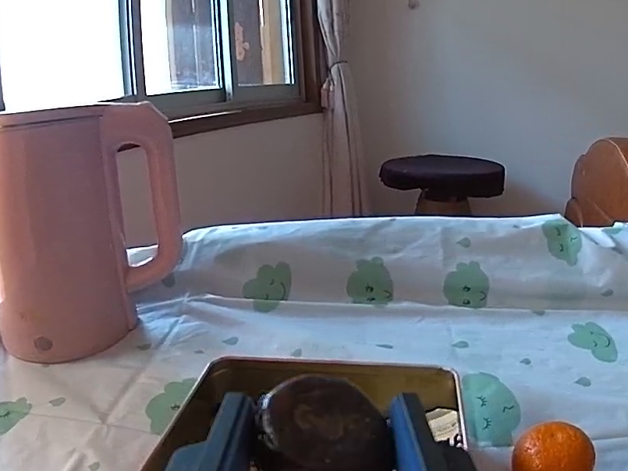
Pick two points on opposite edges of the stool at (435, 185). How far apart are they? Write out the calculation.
Physical span ≈ 54.9 cm
Opposite edges: (384, 185), (504, 185)
Span in pixels = 504 - 384 = 120 px
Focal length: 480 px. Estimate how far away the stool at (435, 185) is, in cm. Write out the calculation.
Distance from the camera = focal length · physical span / span in pixels = 480 · 54.9 / 120 = 219.6 cm
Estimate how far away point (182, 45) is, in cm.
156.1
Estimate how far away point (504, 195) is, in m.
2.427
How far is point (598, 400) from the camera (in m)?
0.288
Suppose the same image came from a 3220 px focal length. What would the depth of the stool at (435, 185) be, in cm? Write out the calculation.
Distance from the camera = focal length · physical span / span in pixels = 3220 · 54.9 / 120 = 1473.2 cm
